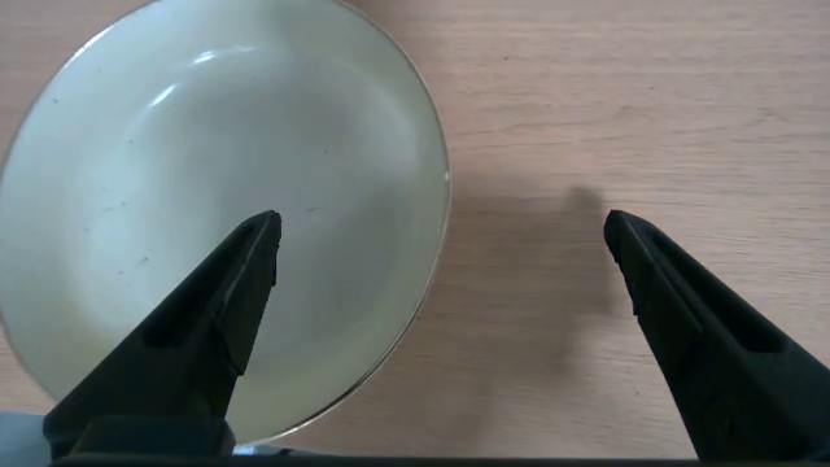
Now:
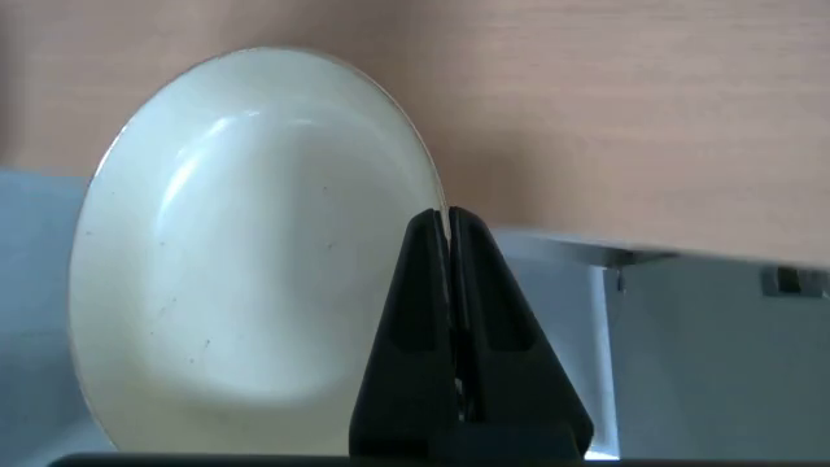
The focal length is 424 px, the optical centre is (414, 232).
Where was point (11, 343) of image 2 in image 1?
out of view
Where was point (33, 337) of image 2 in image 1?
out of view
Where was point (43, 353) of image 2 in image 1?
out of view
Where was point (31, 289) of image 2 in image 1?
out of view
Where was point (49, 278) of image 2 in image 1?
out of view
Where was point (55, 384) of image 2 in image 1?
out of view
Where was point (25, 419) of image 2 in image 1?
out of view
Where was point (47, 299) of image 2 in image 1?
out of view
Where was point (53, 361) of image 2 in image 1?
out of view
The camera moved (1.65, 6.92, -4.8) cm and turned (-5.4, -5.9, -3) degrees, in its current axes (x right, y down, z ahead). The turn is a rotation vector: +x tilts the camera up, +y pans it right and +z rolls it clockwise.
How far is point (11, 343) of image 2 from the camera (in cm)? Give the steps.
In image 1: out of view, so can't triangulate
Estimated depth: about 58.1 cm
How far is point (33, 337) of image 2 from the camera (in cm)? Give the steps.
In image 1: out of view, so can't triangulate
Estimated depth: about 60.5 cm
